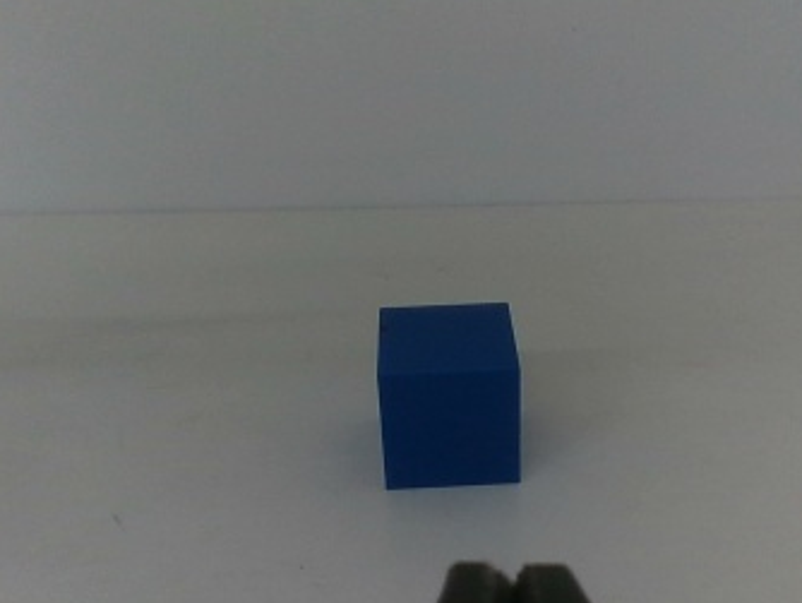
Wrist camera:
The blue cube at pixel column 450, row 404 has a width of 4.9 cm.
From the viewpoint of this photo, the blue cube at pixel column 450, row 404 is 38.5 cm away.
